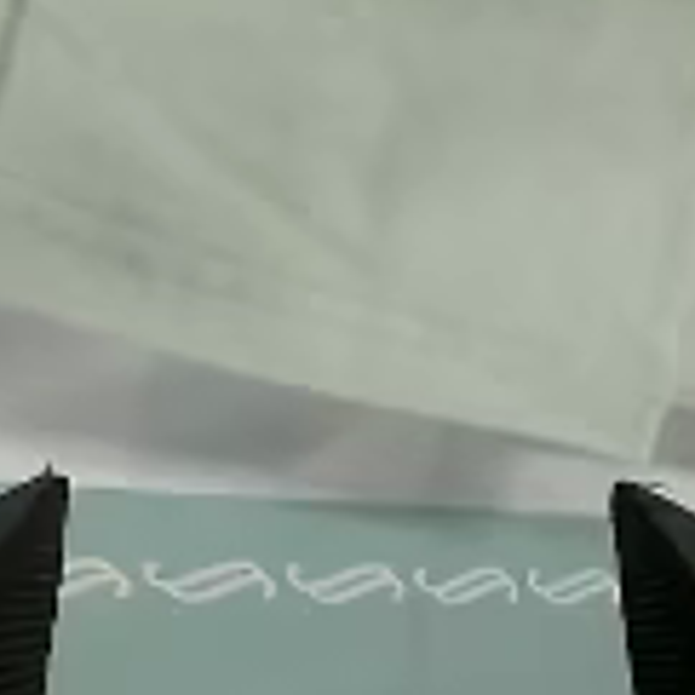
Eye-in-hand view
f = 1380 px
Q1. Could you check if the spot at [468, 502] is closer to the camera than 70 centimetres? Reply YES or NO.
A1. YES

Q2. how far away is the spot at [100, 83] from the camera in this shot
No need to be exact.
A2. About 27 centimetres

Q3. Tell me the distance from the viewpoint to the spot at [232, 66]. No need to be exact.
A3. About 29 centimetres

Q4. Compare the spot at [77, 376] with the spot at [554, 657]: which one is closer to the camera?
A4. The spot at [77, 376]

